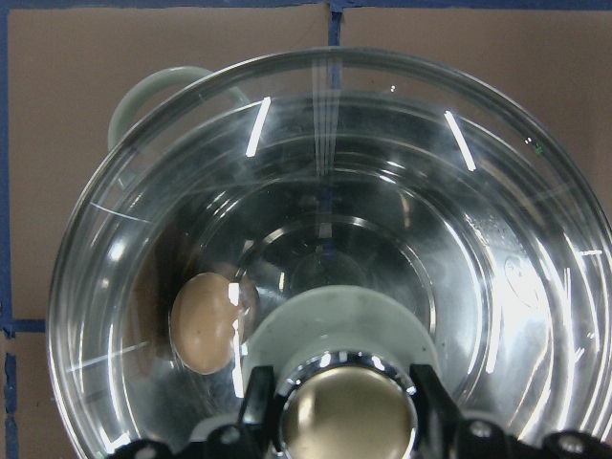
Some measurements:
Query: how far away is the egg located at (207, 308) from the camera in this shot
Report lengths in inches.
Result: 10
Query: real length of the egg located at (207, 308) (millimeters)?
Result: 58
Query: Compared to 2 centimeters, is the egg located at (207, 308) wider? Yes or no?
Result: yes
